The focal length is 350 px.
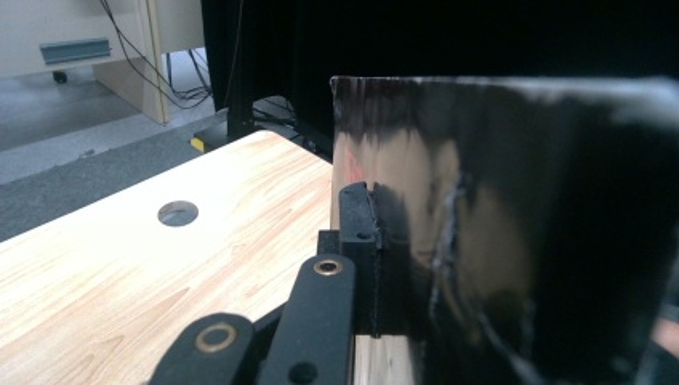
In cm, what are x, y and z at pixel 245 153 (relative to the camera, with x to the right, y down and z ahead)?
(-15.9, -6.6, 58.6)

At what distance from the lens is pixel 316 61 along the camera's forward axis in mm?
1533

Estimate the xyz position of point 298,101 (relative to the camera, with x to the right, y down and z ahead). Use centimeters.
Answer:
(-20.4, -44.4, 170.2)

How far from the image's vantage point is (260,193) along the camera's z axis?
51.6 centimetres

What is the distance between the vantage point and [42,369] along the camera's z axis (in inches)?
11.58

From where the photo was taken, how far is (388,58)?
4.275 ft

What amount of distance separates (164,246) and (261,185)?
0.548 feet

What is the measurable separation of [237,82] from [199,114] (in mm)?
448

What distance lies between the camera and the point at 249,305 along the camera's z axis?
37.5 cm

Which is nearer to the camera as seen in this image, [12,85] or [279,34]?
[279,34]

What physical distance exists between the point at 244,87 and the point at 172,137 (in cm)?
43.2

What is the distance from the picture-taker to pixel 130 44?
1.382m

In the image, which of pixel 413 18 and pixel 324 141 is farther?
pixel 324 141

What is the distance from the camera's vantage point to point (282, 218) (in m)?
0.484

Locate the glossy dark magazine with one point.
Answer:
[521, 241]

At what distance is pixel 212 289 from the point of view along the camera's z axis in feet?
1.251

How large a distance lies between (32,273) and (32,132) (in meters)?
1.490

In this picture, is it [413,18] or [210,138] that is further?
[210,138]
